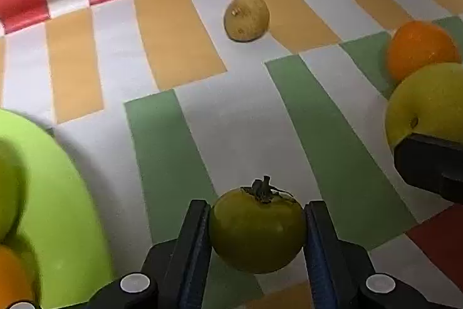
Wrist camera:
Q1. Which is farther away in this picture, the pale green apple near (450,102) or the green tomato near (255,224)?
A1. The pale green apple

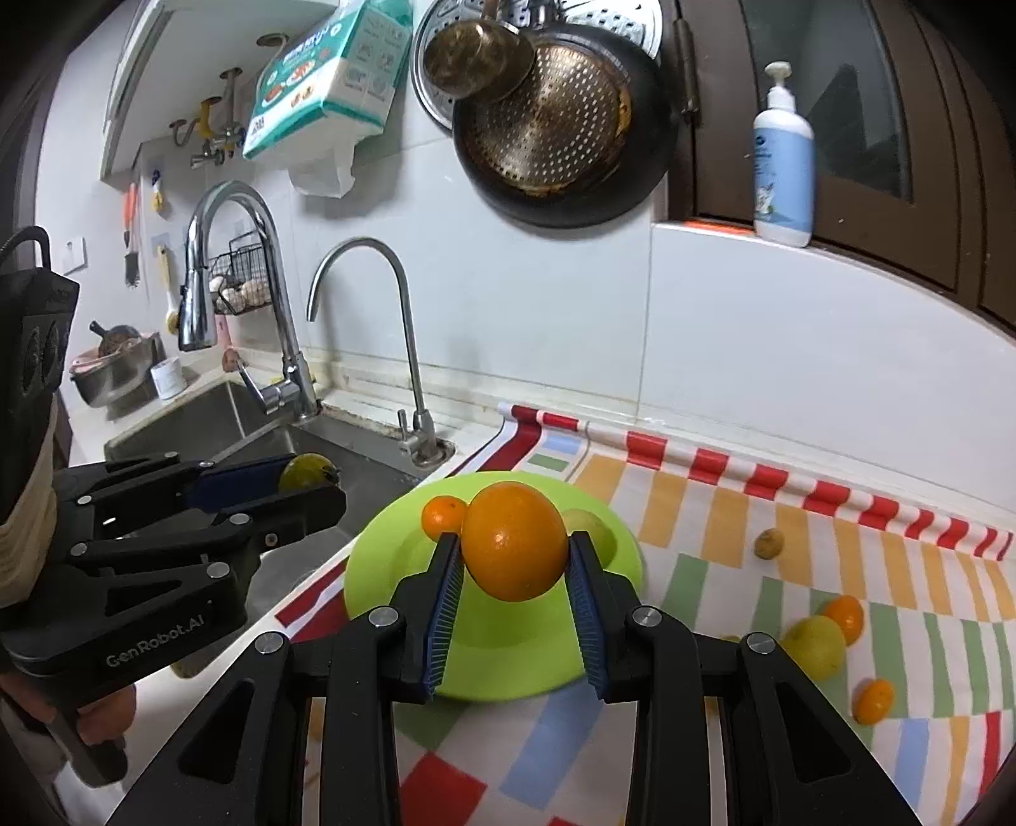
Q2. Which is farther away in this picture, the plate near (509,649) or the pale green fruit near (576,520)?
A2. The pale green fruit

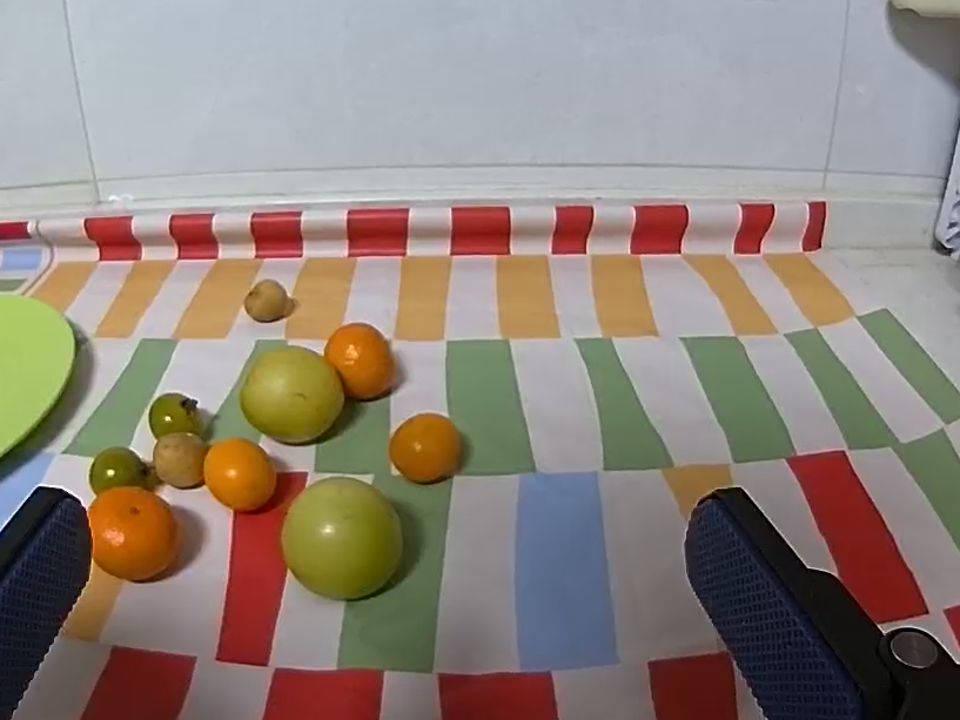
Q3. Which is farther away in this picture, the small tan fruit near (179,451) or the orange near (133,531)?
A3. The small tan fruit

